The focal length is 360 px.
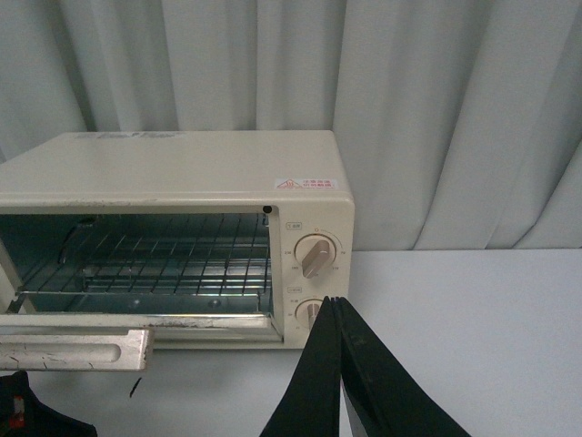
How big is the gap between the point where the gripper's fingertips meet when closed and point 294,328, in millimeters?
277

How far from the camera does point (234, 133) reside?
0.454 meters

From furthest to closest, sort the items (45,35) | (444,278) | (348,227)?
(444,278), (45,35), (348,227)

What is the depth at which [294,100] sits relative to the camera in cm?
45.1

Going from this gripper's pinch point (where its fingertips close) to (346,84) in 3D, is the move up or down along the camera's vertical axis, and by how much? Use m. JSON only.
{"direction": "up", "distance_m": 0.188}

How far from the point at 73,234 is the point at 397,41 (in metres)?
0.445

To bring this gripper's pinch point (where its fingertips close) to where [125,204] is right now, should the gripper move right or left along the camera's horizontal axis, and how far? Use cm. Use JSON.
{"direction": "left", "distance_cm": 14.4}

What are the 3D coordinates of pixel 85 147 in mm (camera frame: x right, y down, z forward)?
(-236, -87, 412)

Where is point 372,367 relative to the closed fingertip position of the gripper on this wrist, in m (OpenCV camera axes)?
(0.008, 0.006, -0.030)

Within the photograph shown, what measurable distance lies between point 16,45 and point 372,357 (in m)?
0.522

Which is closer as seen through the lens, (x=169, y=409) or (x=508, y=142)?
(x=169, y=409)

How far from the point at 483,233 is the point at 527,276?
85 mm

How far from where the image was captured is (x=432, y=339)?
16.93 inches

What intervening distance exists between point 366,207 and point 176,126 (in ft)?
0.943

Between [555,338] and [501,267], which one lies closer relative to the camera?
[555,338]

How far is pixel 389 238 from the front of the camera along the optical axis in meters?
0.570

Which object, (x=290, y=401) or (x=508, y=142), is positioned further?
(x=508, y=142)

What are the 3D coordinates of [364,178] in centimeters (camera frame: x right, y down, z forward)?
(10.1, -6.2, 50.6)

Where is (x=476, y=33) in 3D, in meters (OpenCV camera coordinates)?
(0.212, -0.218, 0.412)

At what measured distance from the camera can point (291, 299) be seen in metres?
0.345

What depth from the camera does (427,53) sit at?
41.9cm

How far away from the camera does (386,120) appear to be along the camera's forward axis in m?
0.459

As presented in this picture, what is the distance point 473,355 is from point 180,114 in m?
0.453

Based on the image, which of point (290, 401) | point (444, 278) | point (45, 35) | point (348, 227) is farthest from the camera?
point (444, 278)

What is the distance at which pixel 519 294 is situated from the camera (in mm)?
497

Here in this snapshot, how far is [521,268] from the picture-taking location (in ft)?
1.785

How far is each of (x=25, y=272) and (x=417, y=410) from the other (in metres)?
0.417
